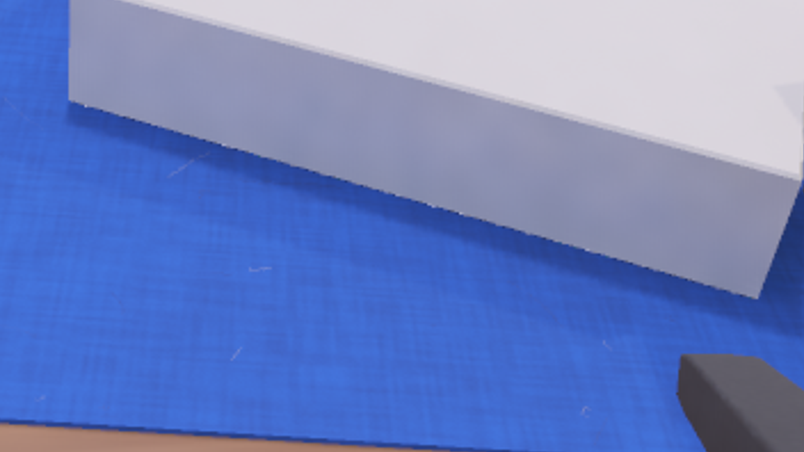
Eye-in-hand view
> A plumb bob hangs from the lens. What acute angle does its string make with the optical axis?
53°
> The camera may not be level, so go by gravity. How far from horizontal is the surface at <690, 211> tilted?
90°
